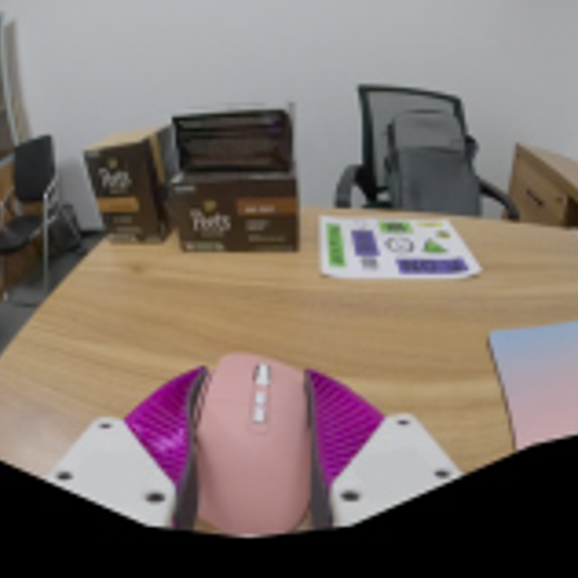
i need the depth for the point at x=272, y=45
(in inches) ~46.6 in
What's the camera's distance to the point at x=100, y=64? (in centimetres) ~121.0 cm
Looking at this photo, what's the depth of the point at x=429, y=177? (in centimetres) ~90.9 cm
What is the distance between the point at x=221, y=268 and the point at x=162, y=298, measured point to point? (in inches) ~3.0 in
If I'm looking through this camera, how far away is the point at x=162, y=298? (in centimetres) ~32.5 cm
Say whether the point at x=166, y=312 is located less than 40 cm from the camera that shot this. Yes
